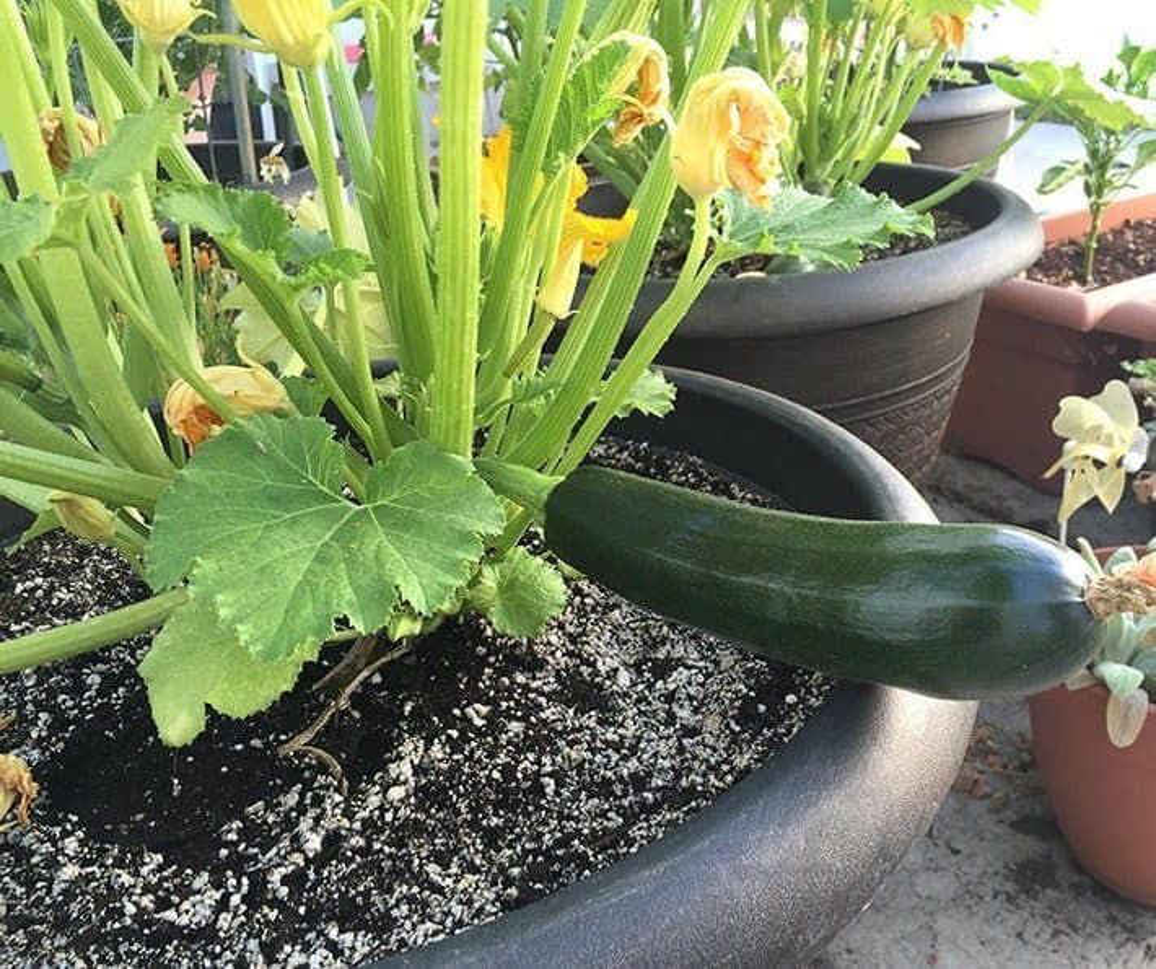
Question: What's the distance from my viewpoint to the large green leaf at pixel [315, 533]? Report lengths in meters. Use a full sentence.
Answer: The camera sees the large green leaf at pixel [315, 533] at a depth of 0.880 m.

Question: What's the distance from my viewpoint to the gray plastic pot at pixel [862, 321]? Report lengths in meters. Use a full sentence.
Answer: The camera sees the gray plastic pot at pixel [862, 321] at a depth of 1.426 m.

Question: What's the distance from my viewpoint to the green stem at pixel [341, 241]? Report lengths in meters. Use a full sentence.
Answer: The camera sees the green stem at pixel [341, 241] at a depth of 0.941 m.

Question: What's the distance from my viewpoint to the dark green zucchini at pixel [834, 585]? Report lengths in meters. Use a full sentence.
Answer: The camera sees the dark green zucchini at pixel [834, 585] at a depth of 0.902 m.

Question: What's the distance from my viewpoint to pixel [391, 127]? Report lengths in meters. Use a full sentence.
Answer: The camera sees pixel [391, 127] at a depth of 0.899 m.

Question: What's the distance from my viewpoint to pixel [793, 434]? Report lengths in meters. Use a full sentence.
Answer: The camera sees pixel [793, 434] at a depth of 1.141 m.

